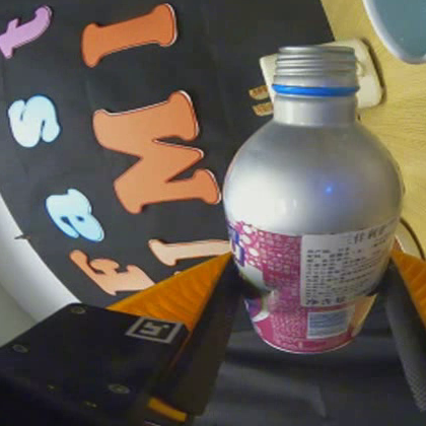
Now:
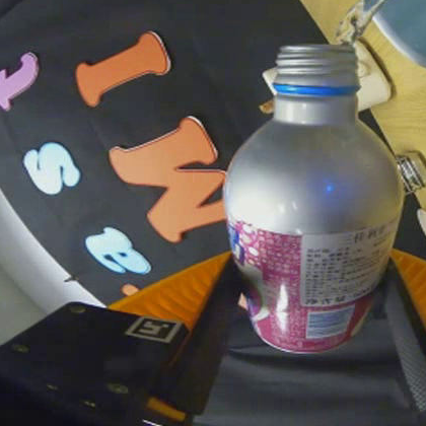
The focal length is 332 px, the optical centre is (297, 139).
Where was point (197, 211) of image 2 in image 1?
[164, 185]
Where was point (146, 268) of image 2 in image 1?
[100, 236]
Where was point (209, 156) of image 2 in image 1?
[190, 133]
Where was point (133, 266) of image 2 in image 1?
[87, 232]
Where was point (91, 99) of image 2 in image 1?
[91, 60]
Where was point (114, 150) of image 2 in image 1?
[98, 112]
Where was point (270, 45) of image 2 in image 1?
[276, 33]
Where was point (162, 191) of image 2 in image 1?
[135, 160]
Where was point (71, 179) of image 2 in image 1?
[49, 134]
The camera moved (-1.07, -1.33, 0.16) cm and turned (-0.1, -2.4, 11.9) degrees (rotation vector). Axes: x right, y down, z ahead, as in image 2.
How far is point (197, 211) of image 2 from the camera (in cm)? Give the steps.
Same point in image 1: (164, 185)
Lens distortion: too large to triangulate
Depth by eye ~ 83.7 cm
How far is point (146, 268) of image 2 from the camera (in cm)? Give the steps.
Same point in image 1: (100, 236)
Lens distortion: too large to triangulate
Depth by eye ~ 86.8 cm
